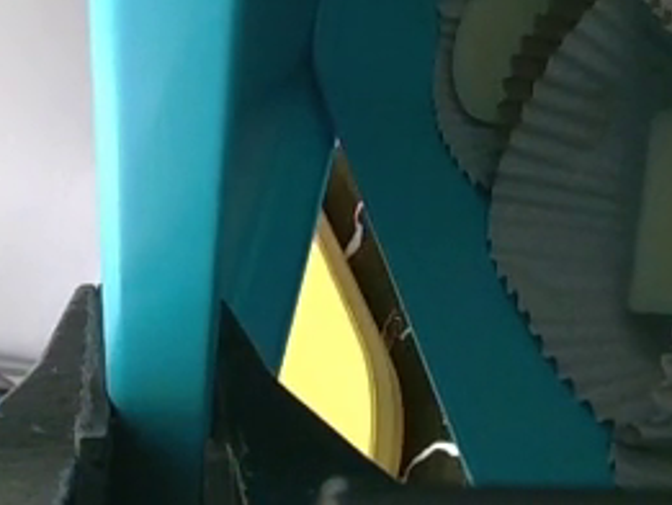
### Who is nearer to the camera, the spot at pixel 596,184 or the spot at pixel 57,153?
the spot at pixel 596,184

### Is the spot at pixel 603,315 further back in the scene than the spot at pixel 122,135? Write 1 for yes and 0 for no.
1

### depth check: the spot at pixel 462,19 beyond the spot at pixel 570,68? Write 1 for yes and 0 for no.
1

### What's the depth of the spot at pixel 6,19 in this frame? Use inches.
~26.9 inches

